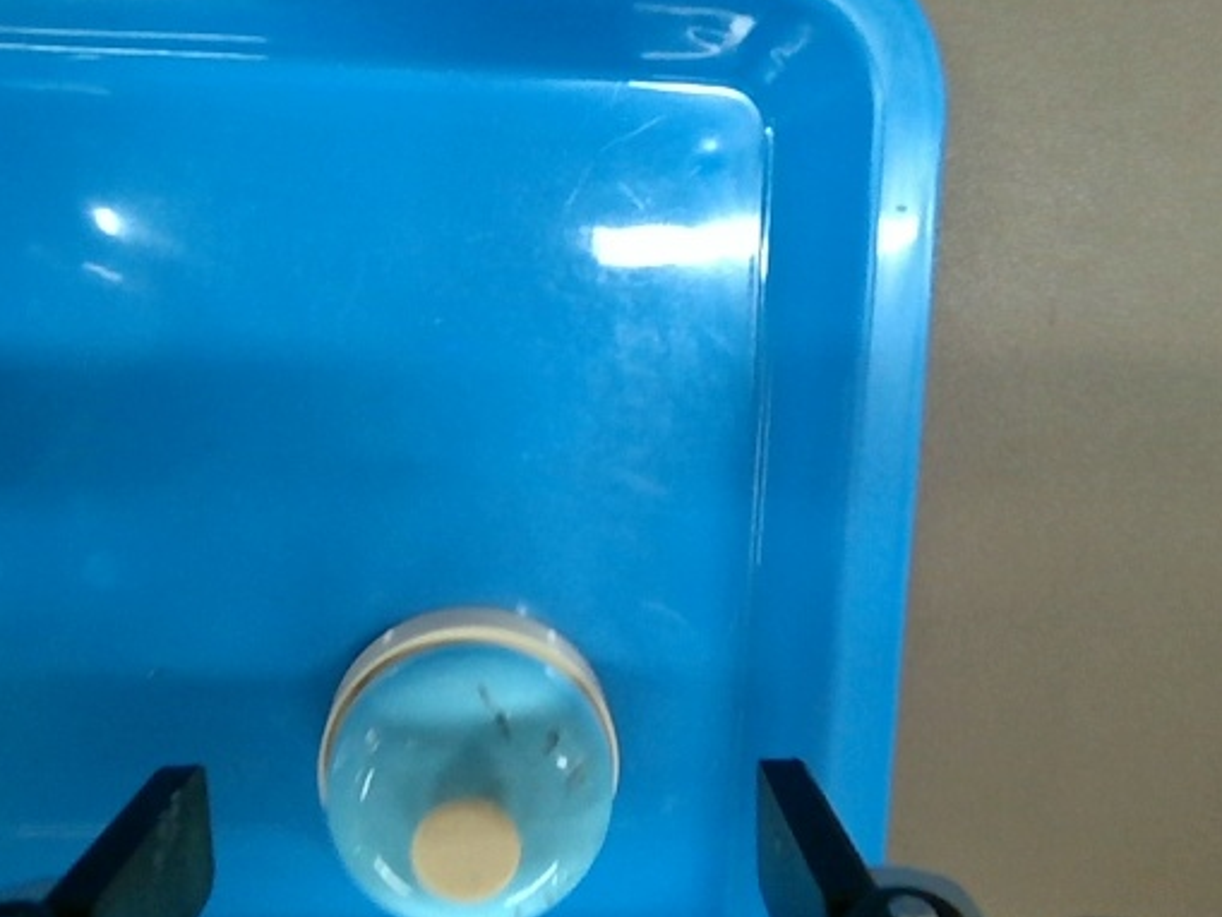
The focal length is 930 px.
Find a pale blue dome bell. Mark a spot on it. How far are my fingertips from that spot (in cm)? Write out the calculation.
Where the fingertips would meet: pixel (482, 778), depth ≈ 16.4 cm
Pale blue dome bell: pixel (471, 800), depth ≈ 17.2 cm
Ahead = object depth - fingertip depth = 17.2 - 16.4 = 0.8 cm
Right of the fingertips ≈ -0.2 cm
Down from the fingertips ≈ 0.7 cm
Straight-line distance = √(ahead² + right² + down²) = √(0.8² + (-0.2)² + 0.7²) = 1.1 cm
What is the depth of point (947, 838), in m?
0.225
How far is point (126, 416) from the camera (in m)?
0.198
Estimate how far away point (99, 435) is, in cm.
19.8
